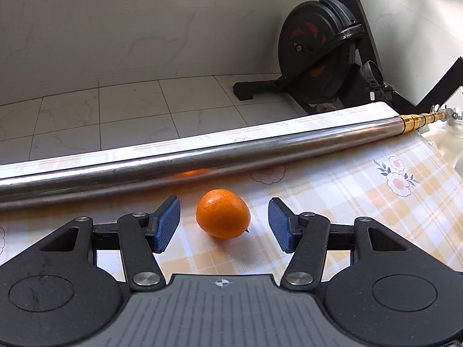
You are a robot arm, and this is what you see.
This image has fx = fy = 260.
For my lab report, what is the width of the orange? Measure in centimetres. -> around 4.0 cm
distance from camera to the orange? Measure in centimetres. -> around 17.0 cm
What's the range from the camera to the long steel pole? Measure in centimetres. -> around 21.1 cm
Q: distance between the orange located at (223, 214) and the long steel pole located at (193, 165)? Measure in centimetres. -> around 5.6 cm
